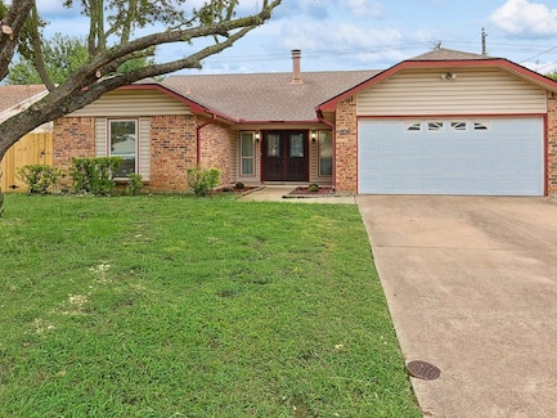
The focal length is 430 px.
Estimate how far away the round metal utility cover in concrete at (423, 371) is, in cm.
268.4
